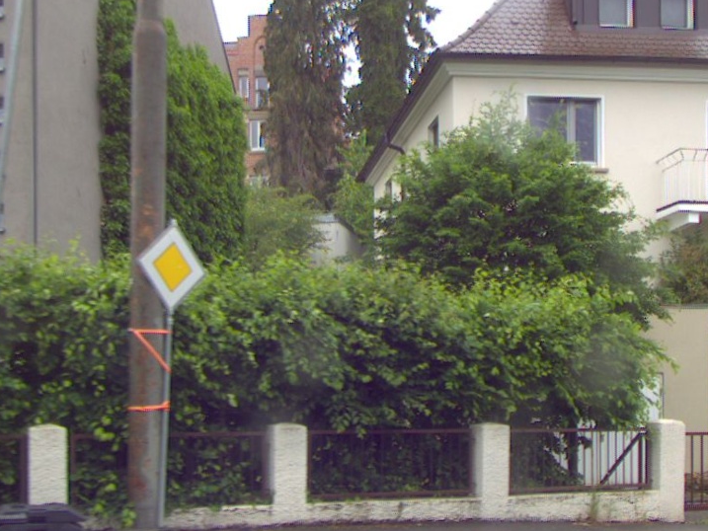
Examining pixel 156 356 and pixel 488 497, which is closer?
pixel 156 356

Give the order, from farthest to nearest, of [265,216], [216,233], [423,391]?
[265,216], [216,233], [423,391]

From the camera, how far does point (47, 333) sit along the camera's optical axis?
9.18 metres

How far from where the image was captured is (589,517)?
36.5 ft

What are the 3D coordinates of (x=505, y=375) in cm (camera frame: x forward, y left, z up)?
(1075, -166, -117)

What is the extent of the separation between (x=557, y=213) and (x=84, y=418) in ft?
26.5

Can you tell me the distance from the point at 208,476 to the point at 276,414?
106 cm

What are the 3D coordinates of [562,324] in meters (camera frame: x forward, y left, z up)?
(11.43, -2.42, -0.67)

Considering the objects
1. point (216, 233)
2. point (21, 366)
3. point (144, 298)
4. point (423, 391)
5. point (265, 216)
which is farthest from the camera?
point (265, 216)

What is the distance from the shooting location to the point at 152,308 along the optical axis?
9.13m

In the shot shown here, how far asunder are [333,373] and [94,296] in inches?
99.6

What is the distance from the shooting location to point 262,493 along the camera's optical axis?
974 cm

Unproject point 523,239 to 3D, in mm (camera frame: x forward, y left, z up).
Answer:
(14932, -2548, 354)

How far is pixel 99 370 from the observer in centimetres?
929

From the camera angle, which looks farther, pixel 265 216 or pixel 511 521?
pixel 265 216

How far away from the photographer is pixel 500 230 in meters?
15.4

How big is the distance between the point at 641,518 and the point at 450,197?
548cm

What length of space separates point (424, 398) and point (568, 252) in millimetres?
4694

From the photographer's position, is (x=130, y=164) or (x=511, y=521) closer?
(x=130, y=164)

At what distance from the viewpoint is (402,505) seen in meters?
10.3

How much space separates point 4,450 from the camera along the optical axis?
9206 millimetres

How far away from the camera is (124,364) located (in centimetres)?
920

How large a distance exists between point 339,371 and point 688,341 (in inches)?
416
